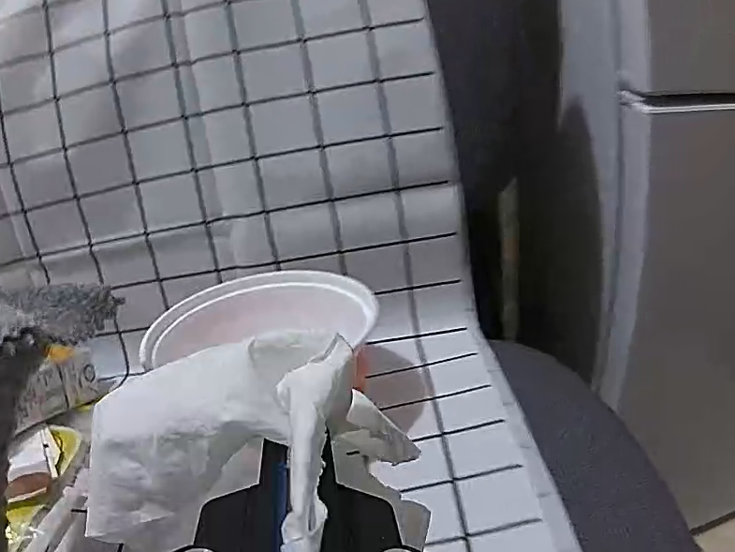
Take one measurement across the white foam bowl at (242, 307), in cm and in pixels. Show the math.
Actual size ≈ 14.8 cm
Edges: (149, 327), (378, 304)
Size in the image = √((378 - 149)² + (327 - 304)²) = 230 px
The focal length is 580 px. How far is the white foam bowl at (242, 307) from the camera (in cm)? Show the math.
Depth = focal length · actual size / size in the image = 580 · 14.8 / 230 = 37.3 cm
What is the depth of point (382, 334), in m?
0.441
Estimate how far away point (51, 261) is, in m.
0.433
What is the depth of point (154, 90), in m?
0.388
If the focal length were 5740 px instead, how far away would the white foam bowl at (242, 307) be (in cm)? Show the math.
Depth = focal length · actual size / size in the image = 5740 · 14.8 / 230 = 369.4 cm
